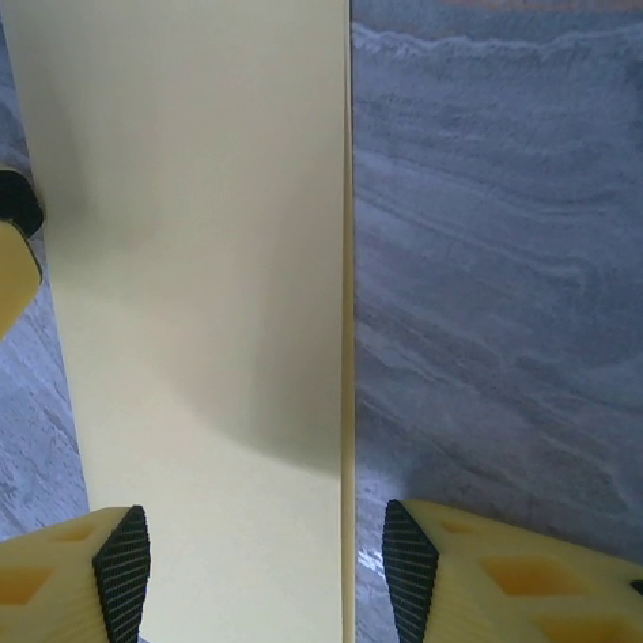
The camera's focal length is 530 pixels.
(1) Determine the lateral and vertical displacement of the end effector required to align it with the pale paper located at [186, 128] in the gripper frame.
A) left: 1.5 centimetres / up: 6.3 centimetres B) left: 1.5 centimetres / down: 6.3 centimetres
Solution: A) left: 1.5 centimetres / up: 6.3 centimetres
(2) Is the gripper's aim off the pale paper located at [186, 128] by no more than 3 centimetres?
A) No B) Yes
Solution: A) No
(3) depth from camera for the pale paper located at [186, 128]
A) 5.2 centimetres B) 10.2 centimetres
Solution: B) 10.2 centimetres
